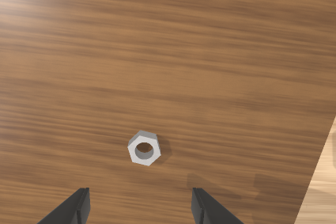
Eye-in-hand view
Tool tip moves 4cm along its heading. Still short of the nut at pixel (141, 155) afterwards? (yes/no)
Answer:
Yes.
